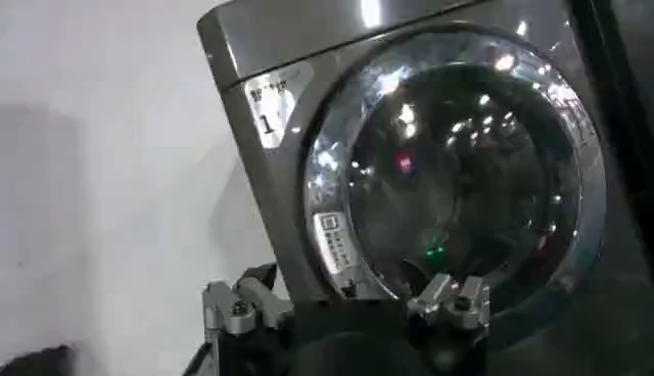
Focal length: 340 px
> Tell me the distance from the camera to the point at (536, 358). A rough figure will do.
64 cm
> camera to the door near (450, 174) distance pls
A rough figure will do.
65 cm
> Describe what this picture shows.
A dark grey front-loading washer or dryer with a round, shiny glass door appears tilted in view against a pale background, with metal gripper fingers at the bottom edge.
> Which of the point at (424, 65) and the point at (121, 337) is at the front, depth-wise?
The point at (424, 65)
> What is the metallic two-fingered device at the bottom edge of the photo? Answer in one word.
Gripper
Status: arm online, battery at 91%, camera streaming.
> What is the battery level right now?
91%
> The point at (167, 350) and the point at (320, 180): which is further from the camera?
The point at (167, 350)
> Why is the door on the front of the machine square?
The door on the machine isn't square; it's round.
